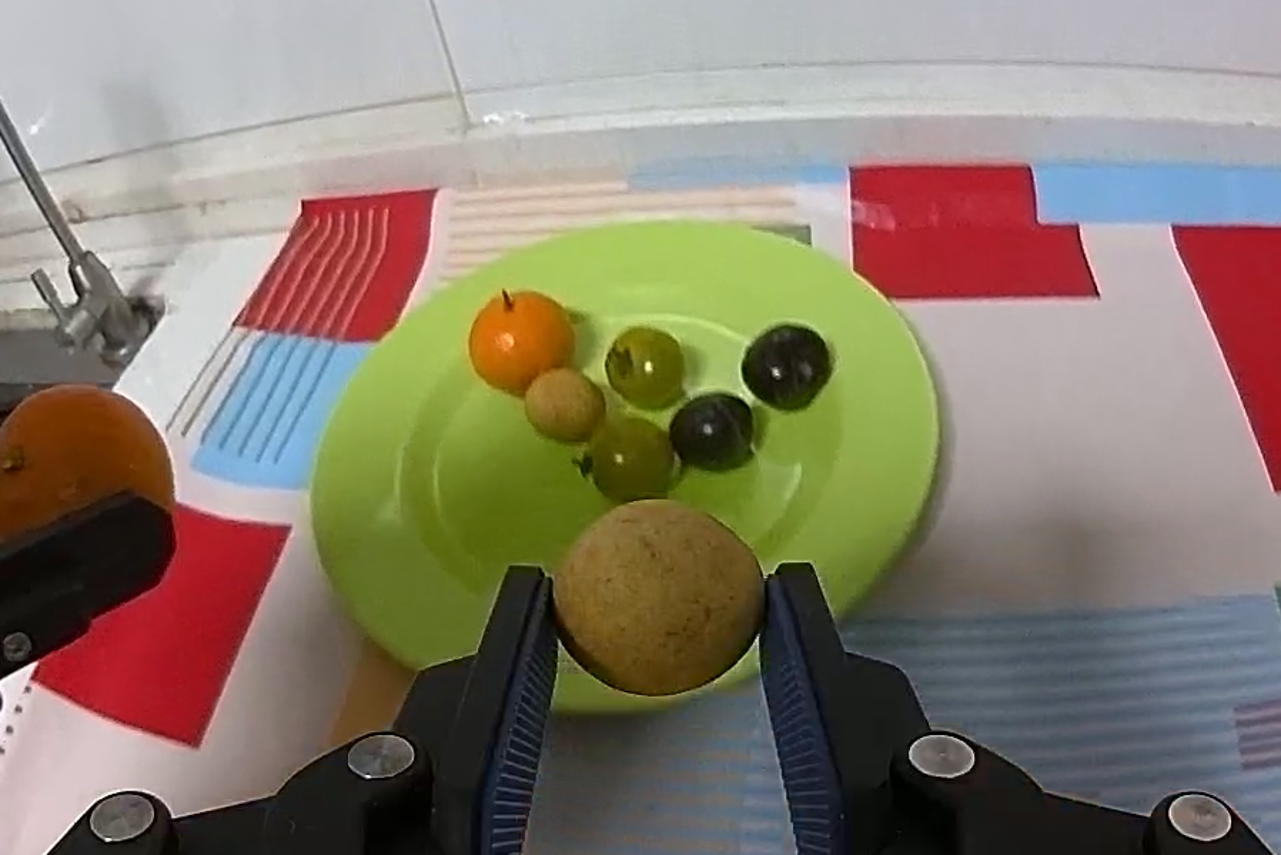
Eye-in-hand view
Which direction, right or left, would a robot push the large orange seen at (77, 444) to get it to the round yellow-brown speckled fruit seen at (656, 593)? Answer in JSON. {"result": "right"}
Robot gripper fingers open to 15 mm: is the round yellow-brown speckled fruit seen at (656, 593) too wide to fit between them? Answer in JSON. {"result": true}
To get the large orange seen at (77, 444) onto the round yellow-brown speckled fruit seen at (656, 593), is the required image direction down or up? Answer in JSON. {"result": "down"}
